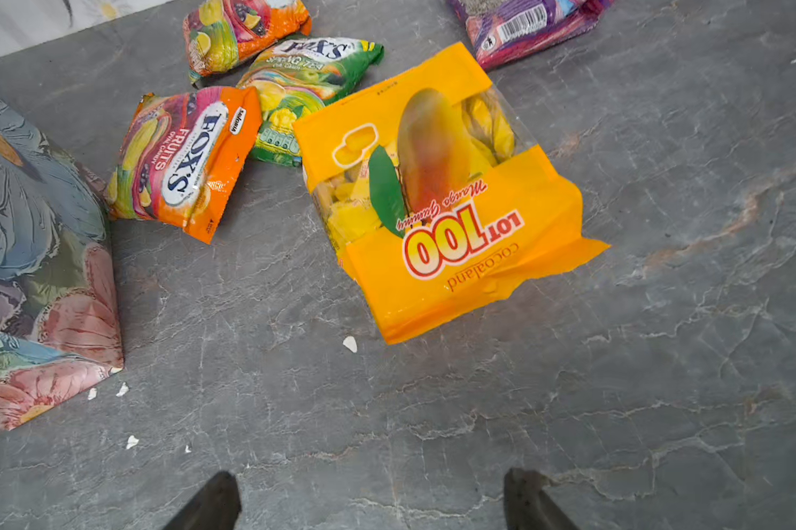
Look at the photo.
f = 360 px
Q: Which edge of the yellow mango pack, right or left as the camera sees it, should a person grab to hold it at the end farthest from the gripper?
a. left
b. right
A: b. right
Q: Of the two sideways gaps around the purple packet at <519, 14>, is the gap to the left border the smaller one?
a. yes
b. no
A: b. no
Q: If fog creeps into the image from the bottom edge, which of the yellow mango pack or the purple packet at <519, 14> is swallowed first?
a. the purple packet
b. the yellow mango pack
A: b. the yellow mango pack
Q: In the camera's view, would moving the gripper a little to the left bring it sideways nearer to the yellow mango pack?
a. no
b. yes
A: a. no
